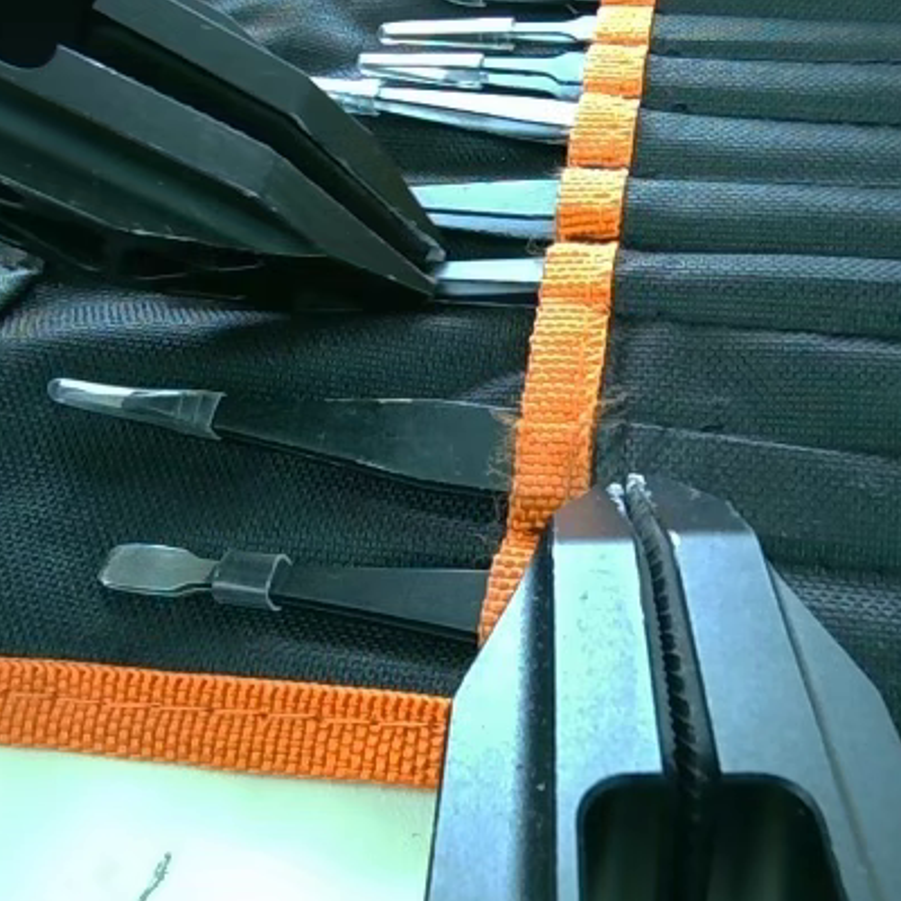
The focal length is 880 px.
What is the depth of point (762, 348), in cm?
11.9
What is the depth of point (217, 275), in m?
0.12
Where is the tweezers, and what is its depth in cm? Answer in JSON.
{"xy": [555, 73], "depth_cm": 14.1}
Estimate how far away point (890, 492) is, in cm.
11.0
